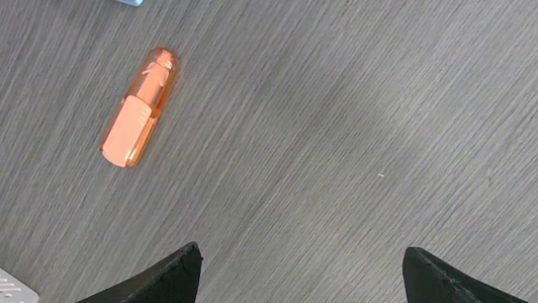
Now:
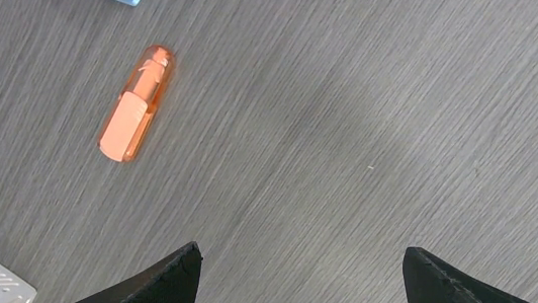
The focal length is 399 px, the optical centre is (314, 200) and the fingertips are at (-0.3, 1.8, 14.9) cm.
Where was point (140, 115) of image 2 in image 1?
[144, 120]
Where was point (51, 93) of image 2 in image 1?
[51, 96]
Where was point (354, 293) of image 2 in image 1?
[362, 301]
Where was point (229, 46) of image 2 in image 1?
[235, 48]
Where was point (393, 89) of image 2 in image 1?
[406, 95]
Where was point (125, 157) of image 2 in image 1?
[129, 162]
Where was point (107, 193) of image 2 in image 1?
[110, 198]
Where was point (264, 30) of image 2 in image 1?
[272, 33]
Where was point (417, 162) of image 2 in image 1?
[428, 170]
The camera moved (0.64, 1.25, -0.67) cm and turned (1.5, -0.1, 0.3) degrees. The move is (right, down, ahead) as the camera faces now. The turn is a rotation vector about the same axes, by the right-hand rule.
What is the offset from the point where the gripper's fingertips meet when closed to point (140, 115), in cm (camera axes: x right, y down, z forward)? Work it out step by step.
In image 1: (144, 120)
Lens distortion: small
Corrected for the turn = (144, 120) rotated by (-1.5, 0.1, -0.3) degrees = (145, 132)
Shift in y = 132 − 115 = 17 px
Pixels from centre = 132 − 200 = -68 px
Depth = (focal length × move down − pixels from centre × move ahead) ÷ shift = (399 × 1.25 − (-68) × (-0.67)) ÷ 17 = (498.75 − 45.56) ÷ 17 = 453.19 ÷ 17 = 26.7 cm
Right of the camera = (x − centre x) × depth ÷ focal length = (140 − 314) × 26.7 ÷ 399 = -11.6 cm
Down from the camera = (y − centre y) × depth ÷ focal length = (115 − 200) × 26.7 ÷ 399 = -5.7 cm
Offset = (right, down, depth) − fingertips = (-11.6, -5.7, 26.7) − (-0.3, 1.8, 14.9) = (-11.3, -7.5, 11.8) cm
If I closed now, would that point be between the fingertips? no
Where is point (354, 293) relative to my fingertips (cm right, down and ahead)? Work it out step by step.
In image 1: (362, 301)
Lens distortion: small
Corrected for the turn = (362, 301) rotated by (-1.5, 0.1, -0.3) degrees = (364, 312)
Shift in y = 312 − 293 = 19 px
Pixels from centre = 312 − 200 = 112 px
Depth = (focal length × move down − pixels from centre × move ahead) ÷ shift = (399 × 1.25 − 112 × (-0.67)) ÷ 19 = (498.75 − (-75.04)) ÷ 19 = 573.79 ÷ 19 = 30.2 cm
Right of the camera = (x − centre x) × depth ÷ focal length = (354 − 314) × 30.2 ÷ 399 = 3.0 cm
Down from the camera = (y − centre y) × depth ÷ focal length = (293 − 200) × 30.2 ÷ 399 = 7.0 cm
Offset = (right, down, depth) − fingertips = (3.0, 7.0, 30.2) − (-0.3, 1.8, 14.9) = (3.3, 5.2, 15.3) cm
If I closed now, would that point be between the fingertips? no
